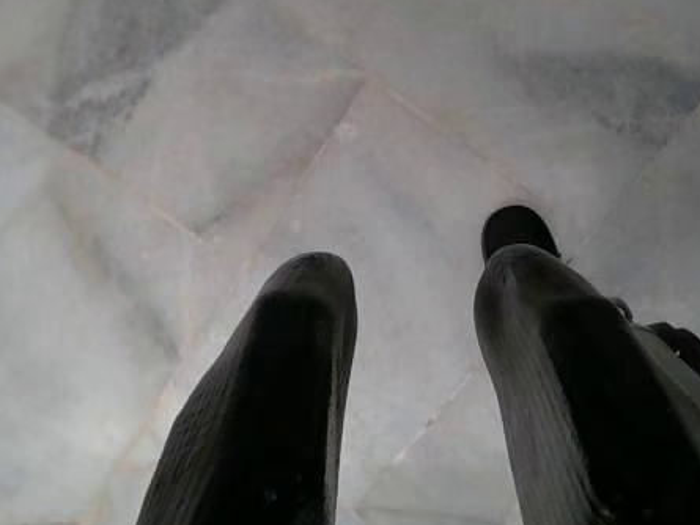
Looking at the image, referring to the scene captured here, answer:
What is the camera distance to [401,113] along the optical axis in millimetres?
656

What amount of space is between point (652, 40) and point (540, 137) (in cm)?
14.2

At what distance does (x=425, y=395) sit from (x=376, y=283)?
127mm

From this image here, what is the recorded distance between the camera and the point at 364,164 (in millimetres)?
668

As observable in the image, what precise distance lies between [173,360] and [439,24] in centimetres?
46.5

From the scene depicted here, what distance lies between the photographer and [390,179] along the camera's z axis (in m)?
0.66

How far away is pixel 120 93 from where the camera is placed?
2.365 ft

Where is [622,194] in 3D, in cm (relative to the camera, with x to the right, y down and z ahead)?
(26.9, -6.8, 62.2)

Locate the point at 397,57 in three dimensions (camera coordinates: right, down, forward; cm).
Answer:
(4.9, -21.3, 65.3)

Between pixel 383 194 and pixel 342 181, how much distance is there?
0.05 meters

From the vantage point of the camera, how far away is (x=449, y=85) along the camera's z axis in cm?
64.5

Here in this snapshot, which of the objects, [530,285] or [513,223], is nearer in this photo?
[530,285]

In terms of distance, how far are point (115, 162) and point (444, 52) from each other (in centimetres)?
38.5

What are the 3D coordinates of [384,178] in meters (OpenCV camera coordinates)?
(0.036, -0.088, 0.665)

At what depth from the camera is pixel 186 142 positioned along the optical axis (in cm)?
70.8

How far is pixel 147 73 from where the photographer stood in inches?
28.05

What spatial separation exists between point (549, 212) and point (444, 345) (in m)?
0.17

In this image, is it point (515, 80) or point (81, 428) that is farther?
point (81, 428)

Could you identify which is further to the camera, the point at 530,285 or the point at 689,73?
the point at 689,73

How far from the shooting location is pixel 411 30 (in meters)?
0.65

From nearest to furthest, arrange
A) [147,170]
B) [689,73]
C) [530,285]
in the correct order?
[530,285], [689,73], [147,170]

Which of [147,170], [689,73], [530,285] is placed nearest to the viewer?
[530,285]

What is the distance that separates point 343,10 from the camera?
661 mm
